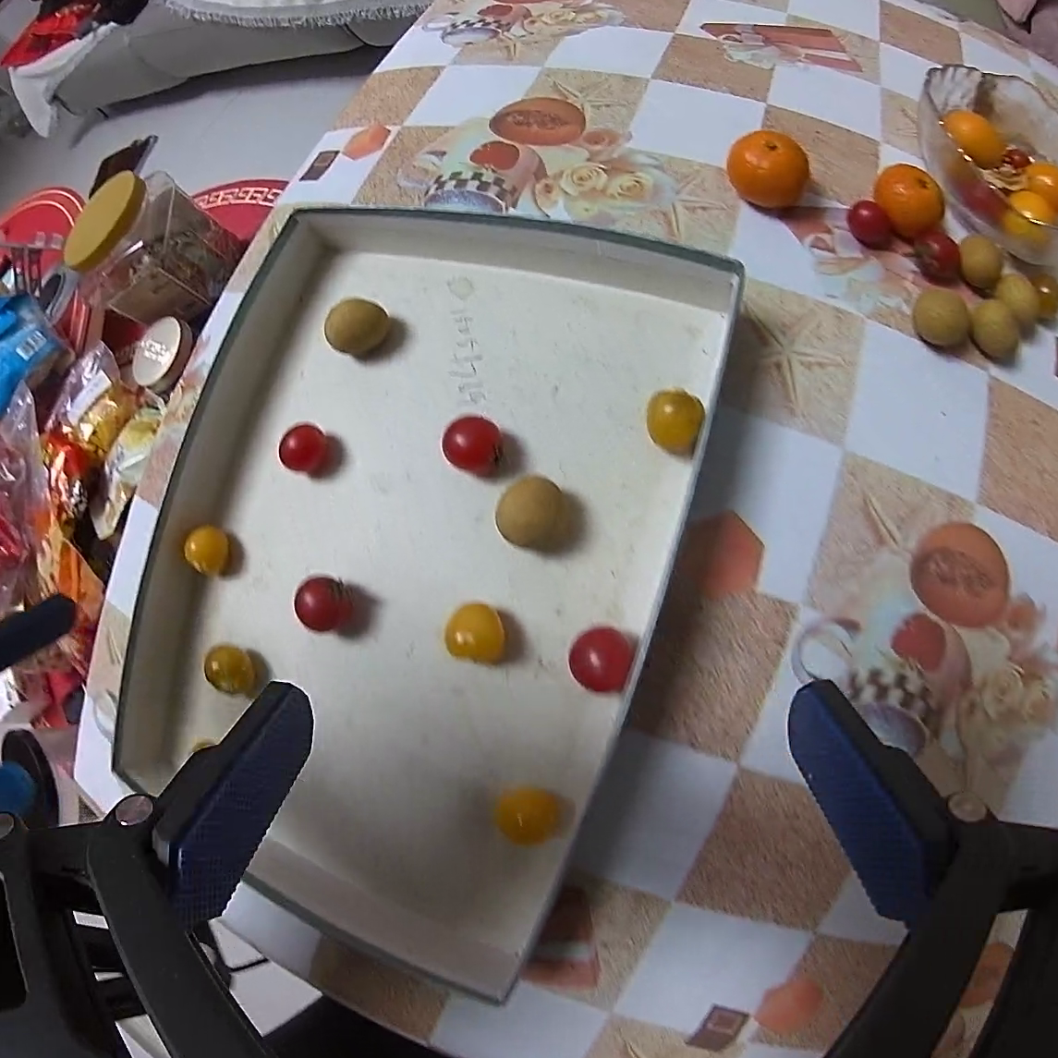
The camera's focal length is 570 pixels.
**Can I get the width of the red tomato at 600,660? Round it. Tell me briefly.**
Measured across, the red tomato at 600,660 comes to 2 centimetres.

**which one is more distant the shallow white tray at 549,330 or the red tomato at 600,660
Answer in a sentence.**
Between the red tomato at 600,660 and the shallow white tray at 549,330, the one that lies farther from the camera is the shallow white tray.

